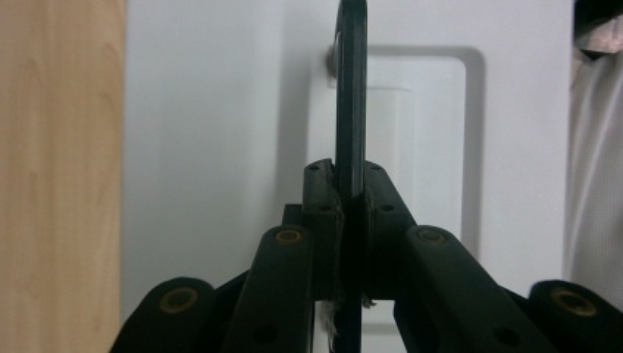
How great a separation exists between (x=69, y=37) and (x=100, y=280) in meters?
0.217

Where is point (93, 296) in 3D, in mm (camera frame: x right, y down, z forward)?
(-198, 108, 286)

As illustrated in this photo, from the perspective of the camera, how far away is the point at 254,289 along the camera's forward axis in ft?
0.193

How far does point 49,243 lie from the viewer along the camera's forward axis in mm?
283

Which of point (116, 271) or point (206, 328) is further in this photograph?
point (116, 271)

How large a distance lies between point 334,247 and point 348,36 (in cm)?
5.6

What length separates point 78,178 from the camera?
0.926ft

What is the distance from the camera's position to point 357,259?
8.7cm

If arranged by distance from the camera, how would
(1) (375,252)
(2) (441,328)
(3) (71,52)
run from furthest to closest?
(3) (71,52), (1) (375,252), (2) (441,328)

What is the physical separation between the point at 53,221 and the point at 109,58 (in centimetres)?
15.4

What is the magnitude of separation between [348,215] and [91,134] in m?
0.286

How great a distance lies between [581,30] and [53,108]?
61.6 centimetres

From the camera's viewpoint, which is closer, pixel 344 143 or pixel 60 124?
pixel 344 143

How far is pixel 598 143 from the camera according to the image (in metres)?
0.300

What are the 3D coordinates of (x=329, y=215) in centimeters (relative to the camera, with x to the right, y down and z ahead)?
(0.4, 1.0, 7.9)

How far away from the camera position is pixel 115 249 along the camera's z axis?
0.286 meters

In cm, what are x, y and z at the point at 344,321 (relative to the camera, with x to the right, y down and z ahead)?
(0.9, 3.9, 8.6)

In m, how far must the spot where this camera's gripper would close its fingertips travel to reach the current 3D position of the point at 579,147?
0.319

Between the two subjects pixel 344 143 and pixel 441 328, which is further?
pixel 344 143

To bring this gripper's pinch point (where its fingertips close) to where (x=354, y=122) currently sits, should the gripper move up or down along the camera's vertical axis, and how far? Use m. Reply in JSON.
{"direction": "up", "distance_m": 0.022}

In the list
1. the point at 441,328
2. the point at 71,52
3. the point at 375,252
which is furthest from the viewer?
the point at 71,52

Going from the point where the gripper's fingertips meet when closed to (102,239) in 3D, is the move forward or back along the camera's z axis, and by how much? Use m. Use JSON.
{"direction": "forward", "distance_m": 0.171}

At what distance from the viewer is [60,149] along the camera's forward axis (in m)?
0.281

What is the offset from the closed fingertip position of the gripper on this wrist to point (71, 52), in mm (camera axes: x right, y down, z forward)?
(-221, -117, 165)

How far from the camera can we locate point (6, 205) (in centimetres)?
28.1

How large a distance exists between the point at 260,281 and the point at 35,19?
35.3 cm

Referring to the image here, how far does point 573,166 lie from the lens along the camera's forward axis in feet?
1.007
